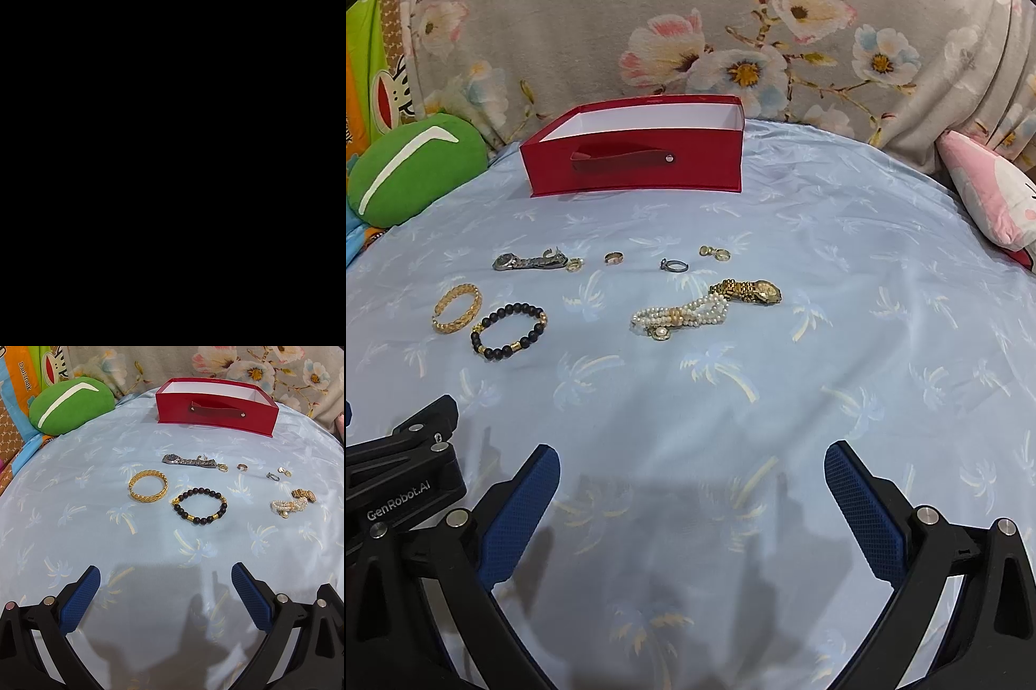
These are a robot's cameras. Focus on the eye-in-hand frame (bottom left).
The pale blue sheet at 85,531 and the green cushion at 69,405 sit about 53.3cm from each other.
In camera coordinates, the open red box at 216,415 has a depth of 33.4cm.
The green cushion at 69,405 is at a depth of 39.5cm.
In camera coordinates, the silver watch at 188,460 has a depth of 26.3cm.
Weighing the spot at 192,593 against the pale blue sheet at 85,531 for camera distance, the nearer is the spot at 192,593.
